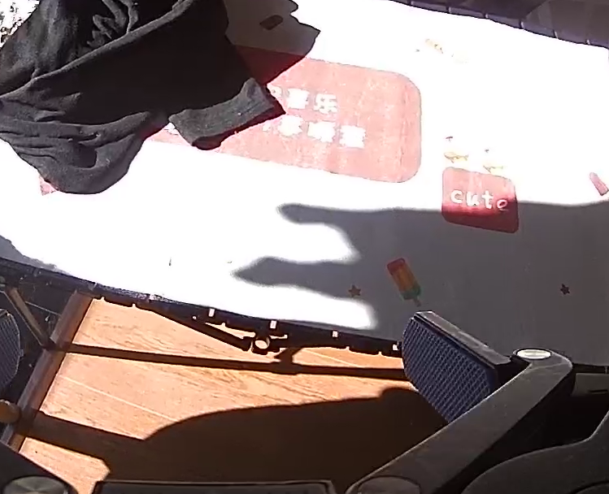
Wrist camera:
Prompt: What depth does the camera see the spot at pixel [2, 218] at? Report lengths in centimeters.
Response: 57.0

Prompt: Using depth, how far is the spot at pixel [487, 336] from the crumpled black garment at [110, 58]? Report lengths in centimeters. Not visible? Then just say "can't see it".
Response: 48.8

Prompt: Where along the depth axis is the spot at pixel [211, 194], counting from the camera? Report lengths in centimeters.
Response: 61.7

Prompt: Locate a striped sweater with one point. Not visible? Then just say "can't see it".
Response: can't see it

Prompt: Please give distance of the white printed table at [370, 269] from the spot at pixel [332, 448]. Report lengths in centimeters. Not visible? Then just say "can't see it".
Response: 50.5

